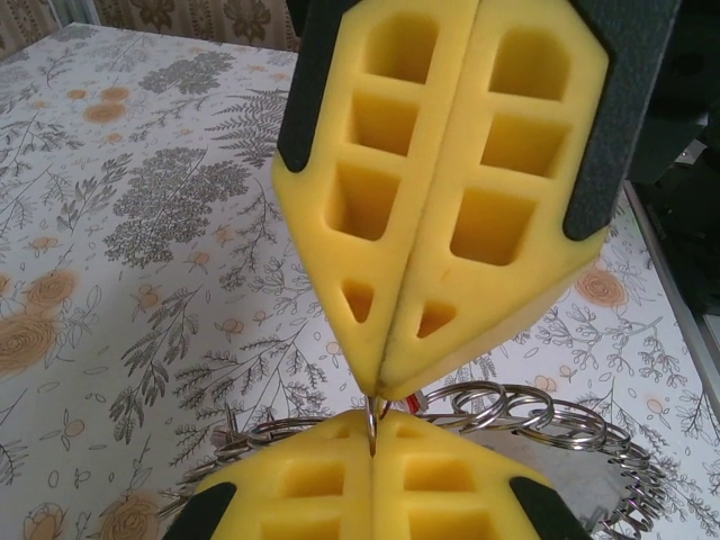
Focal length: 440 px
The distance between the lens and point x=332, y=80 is 6.6 centimetres.
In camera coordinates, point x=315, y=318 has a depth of 29.5 centimetres.
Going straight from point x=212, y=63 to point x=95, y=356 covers 42.5 centimetres.
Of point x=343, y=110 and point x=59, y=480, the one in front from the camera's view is point x=343, y=110.
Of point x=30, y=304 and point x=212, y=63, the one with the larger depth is point x=212, y=63.
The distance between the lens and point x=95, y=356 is 26.5 centimetres.
